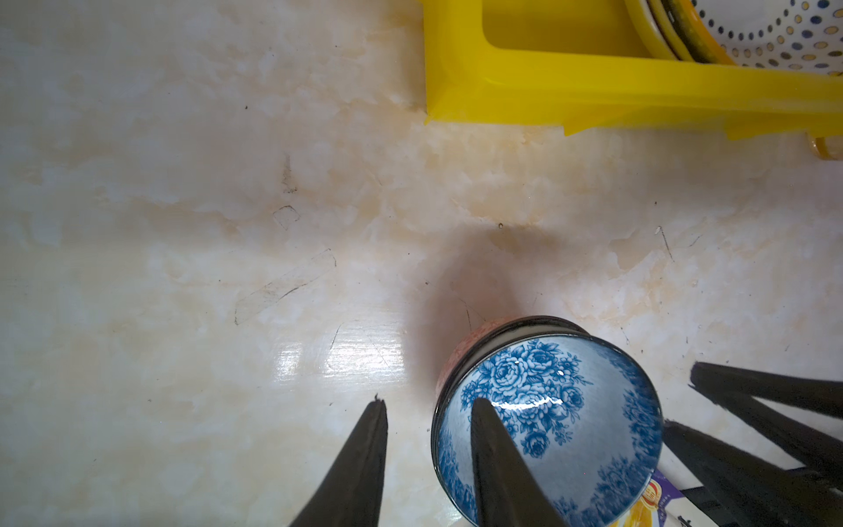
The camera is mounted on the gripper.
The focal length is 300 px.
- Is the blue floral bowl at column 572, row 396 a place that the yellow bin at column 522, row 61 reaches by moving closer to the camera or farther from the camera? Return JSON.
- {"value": "farther"}
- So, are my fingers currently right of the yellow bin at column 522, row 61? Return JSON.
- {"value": false}
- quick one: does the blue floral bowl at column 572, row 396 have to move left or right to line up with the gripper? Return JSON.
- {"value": "left"}
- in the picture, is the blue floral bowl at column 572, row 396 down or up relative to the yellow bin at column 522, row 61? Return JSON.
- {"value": "down"}
